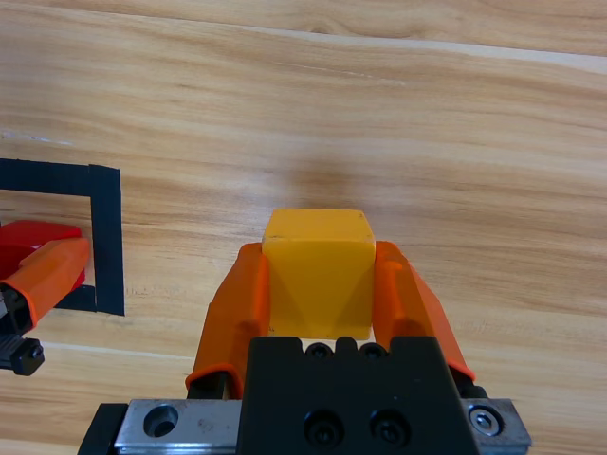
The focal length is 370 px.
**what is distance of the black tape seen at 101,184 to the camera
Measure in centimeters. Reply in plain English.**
Somewhere near 23.4 cm.

